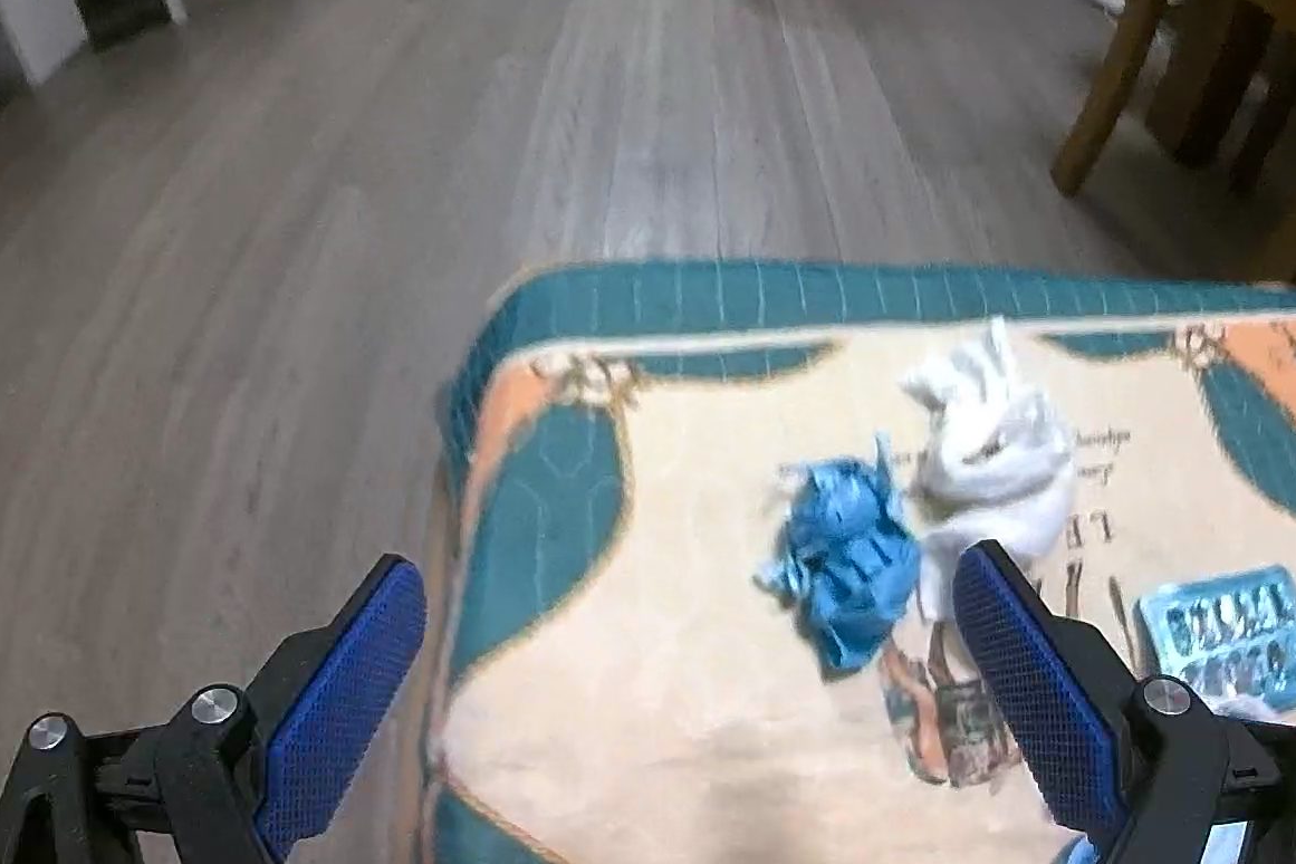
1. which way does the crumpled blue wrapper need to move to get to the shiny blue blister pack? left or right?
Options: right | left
right
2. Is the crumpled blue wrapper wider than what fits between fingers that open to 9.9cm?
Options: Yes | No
No
